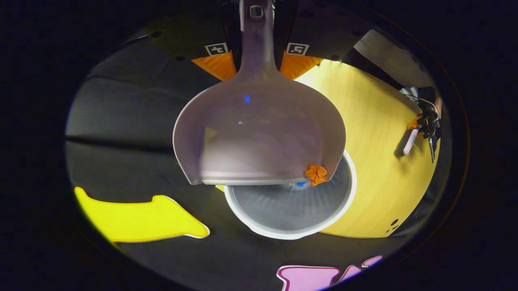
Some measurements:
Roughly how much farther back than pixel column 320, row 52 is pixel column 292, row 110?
About 10.5 centimeters
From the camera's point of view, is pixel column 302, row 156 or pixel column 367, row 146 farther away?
Pixel column 367, row 146
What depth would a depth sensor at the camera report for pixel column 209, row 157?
About 17.9 centimeters
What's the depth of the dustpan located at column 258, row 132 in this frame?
About 17.6 centimeters
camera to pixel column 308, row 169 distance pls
About 18.2 centimeters
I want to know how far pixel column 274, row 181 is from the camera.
About 18.3 centimeters
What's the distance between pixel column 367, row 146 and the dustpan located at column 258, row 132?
About 35.5 centimeters
